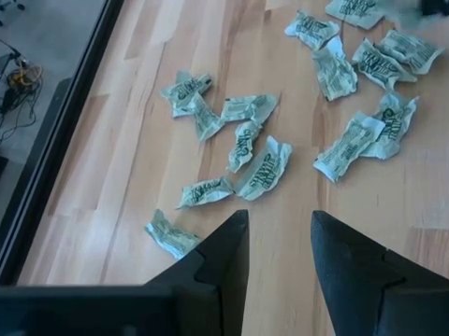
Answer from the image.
Copying the photo's arrangement of the pale green packet at (397, 108) and the green-white paper packet at (260, 178) onto a shelf, which side would the green-white paper packet at (260, 178) occupy, left or right?
Left.
Would pulling the green-white paper packet at (260, 178) toward the pale green packet at (397, 108) mean dragging it to the left in the image?
No.
